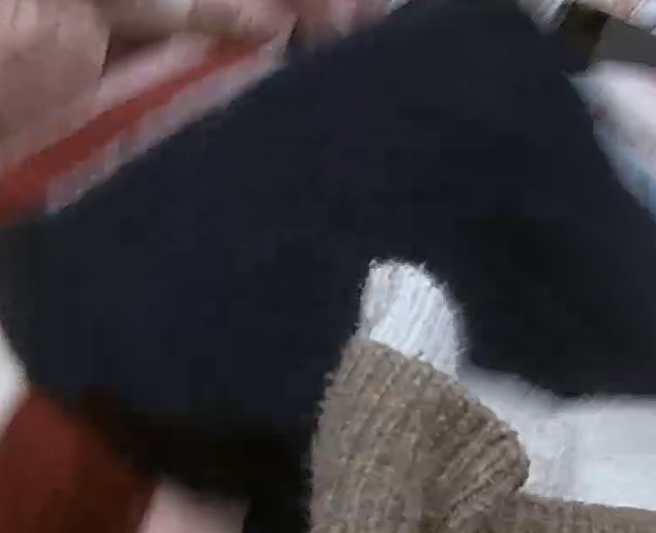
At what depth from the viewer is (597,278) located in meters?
0.185

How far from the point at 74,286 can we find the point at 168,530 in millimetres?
98

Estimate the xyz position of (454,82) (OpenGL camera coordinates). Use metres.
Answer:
(0.048, 0.077, -0.206)

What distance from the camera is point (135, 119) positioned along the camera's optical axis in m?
0.452

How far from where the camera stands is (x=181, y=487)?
16.5cm

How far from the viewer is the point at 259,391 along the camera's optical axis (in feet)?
0.485

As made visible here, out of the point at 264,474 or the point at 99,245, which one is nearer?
the point at 264,474

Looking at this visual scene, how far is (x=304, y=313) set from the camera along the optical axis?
0.531 feet

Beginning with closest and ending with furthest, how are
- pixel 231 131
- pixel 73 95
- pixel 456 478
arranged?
pixel 456 478, pixel 231 131, pixel 73 95

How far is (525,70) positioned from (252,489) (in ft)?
0.641

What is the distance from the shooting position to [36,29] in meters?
0.384

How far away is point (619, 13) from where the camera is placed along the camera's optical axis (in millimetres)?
1174

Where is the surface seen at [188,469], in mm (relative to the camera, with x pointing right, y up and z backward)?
(-46, -63, -159)

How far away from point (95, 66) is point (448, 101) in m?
0.466

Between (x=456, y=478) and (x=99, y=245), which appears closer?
(x=456, y=478)

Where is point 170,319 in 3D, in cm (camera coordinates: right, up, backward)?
(-5.1, -1.5, -16.7)

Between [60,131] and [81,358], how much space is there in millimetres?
323

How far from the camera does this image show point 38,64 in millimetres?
394

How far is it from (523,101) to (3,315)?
0.234 m

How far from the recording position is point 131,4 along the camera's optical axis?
2.203ft

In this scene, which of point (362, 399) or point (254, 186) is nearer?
point (362, 399)

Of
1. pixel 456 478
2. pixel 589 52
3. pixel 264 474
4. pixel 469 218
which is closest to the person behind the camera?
pixel 456 478

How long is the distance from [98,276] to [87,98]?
395 mm
